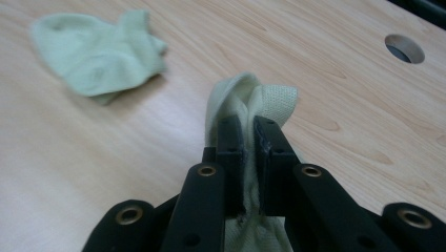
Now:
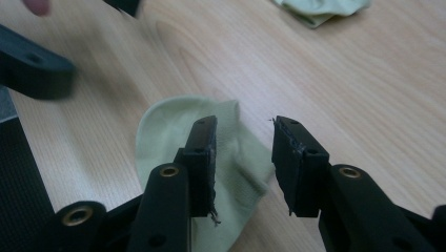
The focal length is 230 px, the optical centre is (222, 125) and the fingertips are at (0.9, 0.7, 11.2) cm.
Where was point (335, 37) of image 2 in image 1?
[130, 110]
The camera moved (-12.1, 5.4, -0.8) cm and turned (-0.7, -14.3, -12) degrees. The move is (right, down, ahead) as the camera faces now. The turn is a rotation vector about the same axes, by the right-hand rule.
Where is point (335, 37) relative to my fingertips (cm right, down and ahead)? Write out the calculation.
In image 1: (130, 110)
Lens distortion: small
Without the rotation = (130, 110) rotated by (0.7, 14.3, 12) degrees = (196, 96)
Shift in x = 196 - 335 = -139 px
Pixels from centre = 196 - 222 = -26 px
Depth = (focal length * move right - pixels from centre * move ahead) / shift = (230 * (-12.1) - (-26) * (-0.8)) / (-139) = (-2783 - 20.8) / (-139) = -2803.8 / (-139) = 20.2 cm
Right of the camera = (x - centre x) * depth / focal length = (335 - 222) * 20.2 / 230 = 9.9 cm
Down from the camera = (y - centre y) * depth / focal length = (37 - 125) * 20.2 / 230 = -7.7 cm
From the fingertips = (right, down, depth) - fingertips = (9.9, -7.7, 20.2) - (0.9, 0.7, 11.2) = (9.0, -8.4, 9.0) cm
Between the fingers? no
